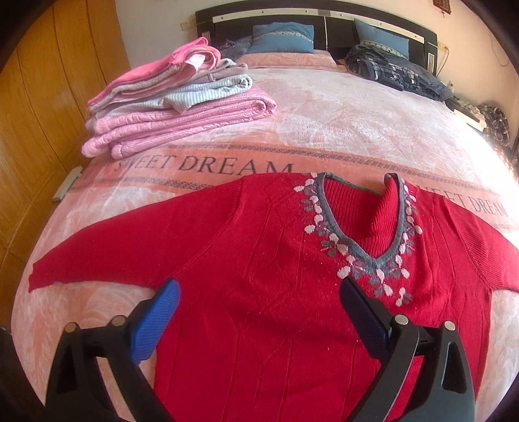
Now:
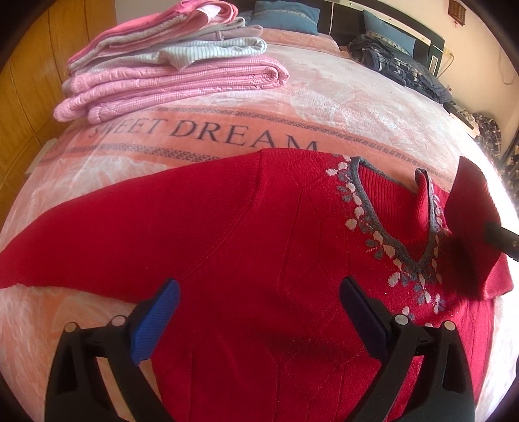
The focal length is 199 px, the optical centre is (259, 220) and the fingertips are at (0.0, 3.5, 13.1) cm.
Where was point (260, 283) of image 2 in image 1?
[232, 273]
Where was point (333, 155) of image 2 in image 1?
[302, 173]
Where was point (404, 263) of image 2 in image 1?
[359, 259]
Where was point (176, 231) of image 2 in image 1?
[179, 239]
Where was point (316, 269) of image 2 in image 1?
[274, 263]
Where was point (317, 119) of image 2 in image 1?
[297, 143]
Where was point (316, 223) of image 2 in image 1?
[279, 230]
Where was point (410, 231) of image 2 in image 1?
[368, 231]
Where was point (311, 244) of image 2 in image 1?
[273, 245]
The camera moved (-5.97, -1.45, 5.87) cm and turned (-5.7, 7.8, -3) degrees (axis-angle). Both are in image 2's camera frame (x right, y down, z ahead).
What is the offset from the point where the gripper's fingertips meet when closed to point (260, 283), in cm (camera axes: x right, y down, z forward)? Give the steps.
Match in image 1: (232, 273)
Lens distortion: small
With the camera's turn undone = (232, 273) rotated by (5.7, -7.8, 3) degrees = (202, 251)
Disparity in x = 202 − 260 = -58 px
Pixels from centre = 202 − 259 = -57 px
Depth = (focal length × move right − pixels from centre × move ahead) / disparity = (199 × (-5.97) − (-57) × 5.87) / (-58) = (-1188.03 − (-334.59)) / (-58) = -853.44 / (-58) = 14.7 cm
Right of the camera = (x − centre x) × depth / focal length = (260 − 259) × 14.7 / 199 = 0.1 cm
Down from the camera = (y − centre y) × depth / focal length = (283 − 220) × 14.7 / 199 = 4.7 cm
Offset = (right, down, depth) − fingertips = (0.1, 4.7, 14.7) − (0.0, 3.5, 13.1) = (0.1, 1.2, 1.6) cm
Would the fingertips close on that exact spot? maybe
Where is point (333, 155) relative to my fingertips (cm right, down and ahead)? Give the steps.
Match in image 1: (302, 173)
Lens distortion: too large to triangulate
Depth ≈ 21.7 cm
Right of the camera ≈ 8.9 cm
Down from the camera ≈ -7.9 cm
Offset = (right, down, depth) − fingertips = (8.9, -7.9, 21.7) − (0.0, 3.5, 13.1) = (8.9, -11.4, 8.6) cm
Would the fingertips close on that exact spot? no
